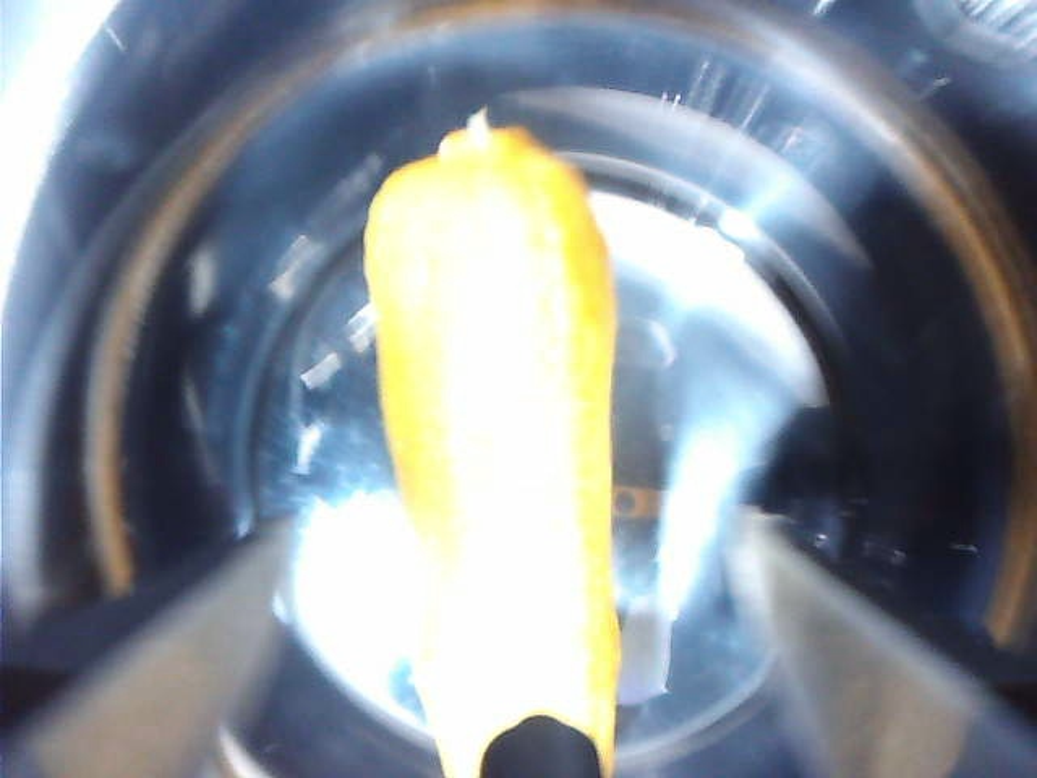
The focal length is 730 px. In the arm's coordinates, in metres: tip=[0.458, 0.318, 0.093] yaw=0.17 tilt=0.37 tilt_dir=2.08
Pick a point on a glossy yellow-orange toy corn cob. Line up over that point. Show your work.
Glossy yellow-orange toy corn cob: pixel (495, 438)
Spot straight below the gripper: (530, 527)
Gap right in the picture: about -0.001 m
Gap up in the picture: about 0.019 m
Picture right, in the arm's axes = (cos(yaw), sin(yaw)) = (cos(0.17), sin(0.17)) = (0.986, 0.169)
Picture up, in the arm's axes = (-sin(yaw), cos(yaw)) = (-0.169, 0.986)
Move = gap right * picture right + gap up * picture up = -0.001 * (0.986, 0.169) + 0.019 * (-0.169, 0.986) = (-0.004, 0.019) m
Target = tip + move = (0.458, 0.318) + (-0.004, 0.019) = (0.454, 0.337) m
Distance to move = sqrt((-0.004)^2 + 0.019^2) = 0.019 m
Lined up already (within 0.02 m)? 0.019 < 0.02, so yes
